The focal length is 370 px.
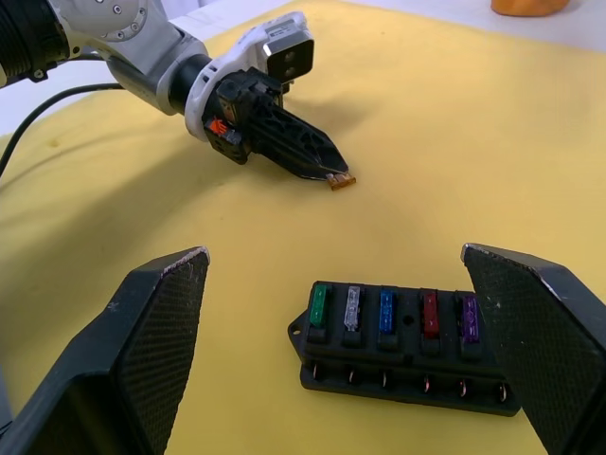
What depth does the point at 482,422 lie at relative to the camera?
154 millimetres

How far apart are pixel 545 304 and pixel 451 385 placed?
9.6cm

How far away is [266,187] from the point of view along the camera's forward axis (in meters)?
0.27

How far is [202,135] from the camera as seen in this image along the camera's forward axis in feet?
0.89

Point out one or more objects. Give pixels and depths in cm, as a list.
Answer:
- fuse box (402, 346): 14.7 cm

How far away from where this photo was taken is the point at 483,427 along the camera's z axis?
153mm

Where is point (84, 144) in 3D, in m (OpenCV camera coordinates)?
(-0.210, -0.076, 0.348)

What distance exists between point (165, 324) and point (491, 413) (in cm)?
14.4

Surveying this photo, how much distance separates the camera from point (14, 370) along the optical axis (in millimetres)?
202

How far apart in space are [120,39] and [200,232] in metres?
0.14

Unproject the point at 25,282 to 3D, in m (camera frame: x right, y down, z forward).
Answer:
(-0.188, 0.039, 0.244)

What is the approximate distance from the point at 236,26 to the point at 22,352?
491 mm

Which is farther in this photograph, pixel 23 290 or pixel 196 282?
pixel 23 290

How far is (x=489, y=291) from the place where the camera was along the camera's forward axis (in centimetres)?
9.3

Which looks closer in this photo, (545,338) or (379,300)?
(545,338)

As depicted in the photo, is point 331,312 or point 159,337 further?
point 331,312

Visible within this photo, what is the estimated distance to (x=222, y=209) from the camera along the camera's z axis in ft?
0.85

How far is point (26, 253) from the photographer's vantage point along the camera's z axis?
10.31 inches
